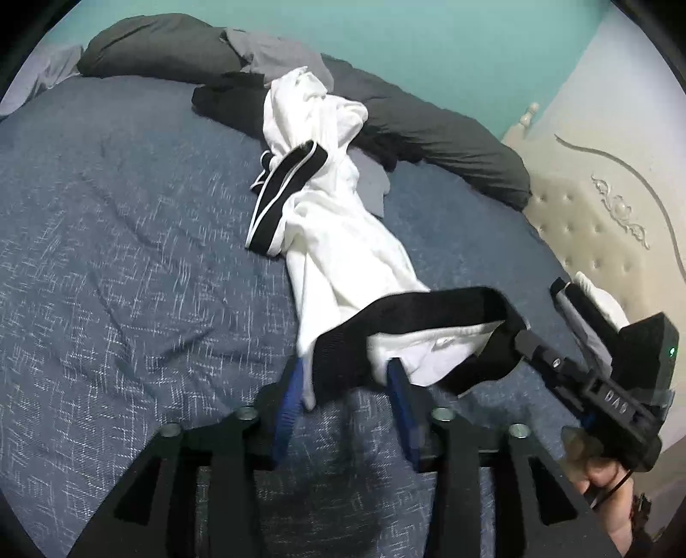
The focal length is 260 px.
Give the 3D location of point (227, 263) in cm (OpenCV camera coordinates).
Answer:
(-9.2, -2.4, 19.3)

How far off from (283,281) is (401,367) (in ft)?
0.434

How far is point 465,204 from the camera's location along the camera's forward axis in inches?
25.37

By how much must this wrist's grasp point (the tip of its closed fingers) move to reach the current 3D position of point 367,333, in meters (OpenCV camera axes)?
(0.014, -0.012, 0.026)

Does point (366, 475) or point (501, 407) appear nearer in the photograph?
point (366, 475)

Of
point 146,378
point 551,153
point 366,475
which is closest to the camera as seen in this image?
point 146,378

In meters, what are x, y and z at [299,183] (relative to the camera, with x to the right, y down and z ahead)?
(-0.043, -0.105, 0.234)

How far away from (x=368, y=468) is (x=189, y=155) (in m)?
0.368

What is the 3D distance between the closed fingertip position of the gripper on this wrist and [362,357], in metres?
0.028

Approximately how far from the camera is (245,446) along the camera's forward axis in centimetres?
6.5

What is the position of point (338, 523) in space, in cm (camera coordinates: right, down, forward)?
(-0.3, 14.1, 11.8)

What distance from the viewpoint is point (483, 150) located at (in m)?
0.770

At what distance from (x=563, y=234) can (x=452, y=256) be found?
819 millimetres

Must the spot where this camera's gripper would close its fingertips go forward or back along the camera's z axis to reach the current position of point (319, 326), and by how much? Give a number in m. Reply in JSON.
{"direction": "forward", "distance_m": 0.048}

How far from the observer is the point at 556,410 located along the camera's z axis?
11.23 inches

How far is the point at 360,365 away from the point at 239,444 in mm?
102

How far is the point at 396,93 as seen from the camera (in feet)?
2.224

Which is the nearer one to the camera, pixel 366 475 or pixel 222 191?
pixel 366 475

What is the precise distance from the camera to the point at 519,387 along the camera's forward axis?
0.929 feet

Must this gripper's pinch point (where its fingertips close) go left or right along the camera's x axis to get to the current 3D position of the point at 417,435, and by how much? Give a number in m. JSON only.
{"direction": "right", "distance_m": 0.023}

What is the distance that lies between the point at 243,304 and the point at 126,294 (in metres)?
0.088

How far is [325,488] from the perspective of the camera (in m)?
0.132

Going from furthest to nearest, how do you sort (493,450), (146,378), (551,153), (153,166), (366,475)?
(551,153) → (153,166) → (366,475) → (146,378) → (493,450)

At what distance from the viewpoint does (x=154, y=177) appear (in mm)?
203

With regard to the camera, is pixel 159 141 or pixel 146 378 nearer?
pixel 146 378

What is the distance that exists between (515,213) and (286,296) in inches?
41.70

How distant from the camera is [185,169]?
0.234 m
